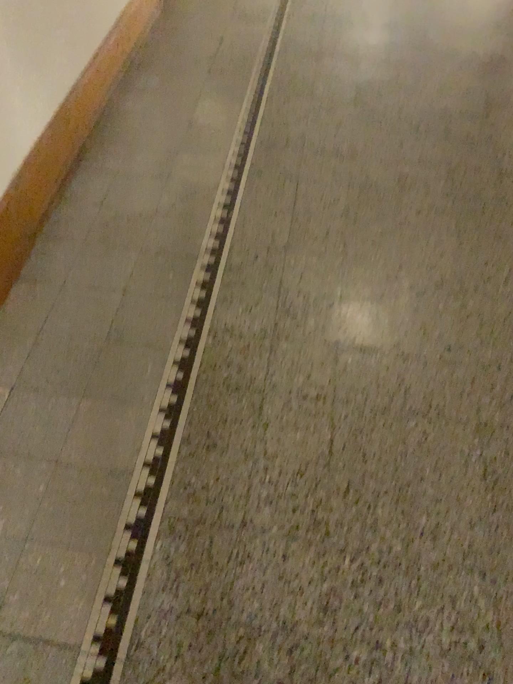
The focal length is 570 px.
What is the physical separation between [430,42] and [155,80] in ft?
4.84

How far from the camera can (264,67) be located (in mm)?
2787

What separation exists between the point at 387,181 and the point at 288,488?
1.36 metres

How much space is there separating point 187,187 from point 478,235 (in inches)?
43.4

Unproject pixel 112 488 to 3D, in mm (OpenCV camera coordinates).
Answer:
(-362, 389, 1428)

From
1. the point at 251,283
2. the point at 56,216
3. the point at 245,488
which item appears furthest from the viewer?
the point at 56,216

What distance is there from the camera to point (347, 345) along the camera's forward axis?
1733mm

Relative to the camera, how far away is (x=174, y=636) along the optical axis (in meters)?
1.23

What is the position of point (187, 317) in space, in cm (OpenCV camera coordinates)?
(-21, -5, 178)

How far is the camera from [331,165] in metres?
2.30

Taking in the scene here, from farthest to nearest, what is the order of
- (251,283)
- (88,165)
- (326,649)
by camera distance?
(88,165) > (251,283) > (326,649)

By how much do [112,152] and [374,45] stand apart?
1567 millimetres

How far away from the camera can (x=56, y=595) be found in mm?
1272

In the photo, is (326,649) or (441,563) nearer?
(326,649)

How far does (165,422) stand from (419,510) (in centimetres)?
70

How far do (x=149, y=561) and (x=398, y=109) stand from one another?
7.18 feet

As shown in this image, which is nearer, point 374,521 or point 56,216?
point 374,521

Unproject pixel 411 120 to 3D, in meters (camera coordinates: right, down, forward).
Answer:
(0.70, -0.96, 2.52)

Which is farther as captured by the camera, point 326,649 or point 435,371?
point 435,371

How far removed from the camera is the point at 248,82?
8.82ft

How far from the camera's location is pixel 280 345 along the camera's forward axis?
1.72 m

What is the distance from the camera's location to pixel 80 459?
148 cm

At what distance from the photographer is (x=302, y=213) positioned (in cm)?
211
